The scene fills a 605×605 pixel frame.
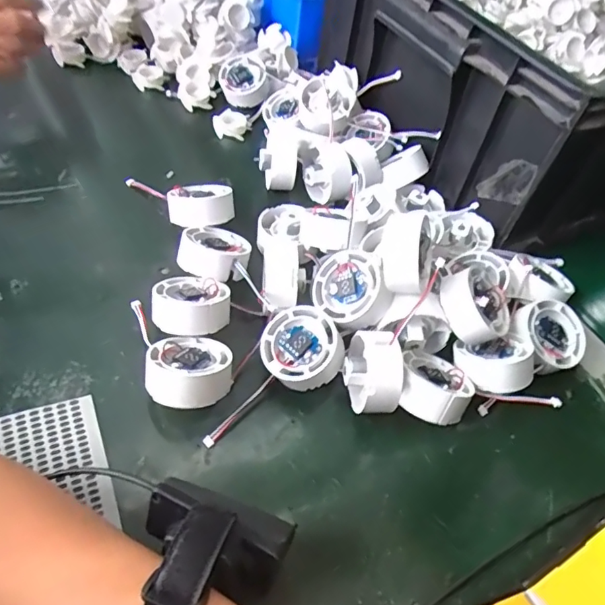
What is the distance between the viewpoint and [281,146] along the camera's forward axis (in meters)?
0.493

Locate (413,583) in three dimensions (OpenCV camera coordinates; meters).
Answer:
(0.063, 0.160, 0.290)

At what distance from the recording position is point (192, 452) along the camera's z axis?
32.4cm

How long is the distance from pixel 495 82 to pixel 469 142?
0.057 m

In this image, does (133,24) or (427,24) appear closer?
(427,24)

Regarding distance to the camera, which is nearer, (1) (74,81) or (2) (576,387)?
(2) (576,387)

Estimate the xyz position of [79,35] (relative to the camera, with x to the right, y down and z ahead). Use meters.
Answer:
(-0.270, -0.323, 0.616)

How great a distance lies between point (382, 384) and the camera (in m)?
0.321

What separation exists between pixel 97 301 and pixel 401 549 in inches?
10.80

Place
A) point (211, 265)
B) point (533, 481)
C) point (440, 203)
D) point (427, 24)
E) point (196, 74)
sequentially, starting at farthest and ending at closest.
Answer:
point (196, 74) > point (440, 203) > point (427, 24) > point (211, 265) > point (533, 481)

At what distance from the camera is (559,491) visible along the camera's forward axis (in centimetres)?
33.5

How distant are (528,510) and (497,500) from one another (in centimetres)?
2.1

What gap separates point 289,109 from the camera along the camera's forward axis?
54.9 centimetres

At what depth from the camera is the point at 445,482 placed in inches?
12.81

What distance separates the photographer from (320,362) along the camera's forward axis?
34.0 cm

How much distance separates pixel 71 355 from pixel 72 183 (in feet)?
0.655

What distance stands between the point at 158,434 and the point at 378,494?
0.475 feet

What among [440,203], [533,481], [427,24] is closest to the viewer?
[533,481]

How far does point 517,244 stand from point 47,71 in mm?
559

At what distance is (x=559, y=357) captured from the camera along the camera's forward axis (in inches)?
15.05

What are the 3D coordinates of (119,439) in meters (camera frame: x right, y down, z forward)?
(-0.115, 0.086, 0.319)

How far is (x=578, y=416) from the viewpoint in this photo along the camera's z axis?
373 mm
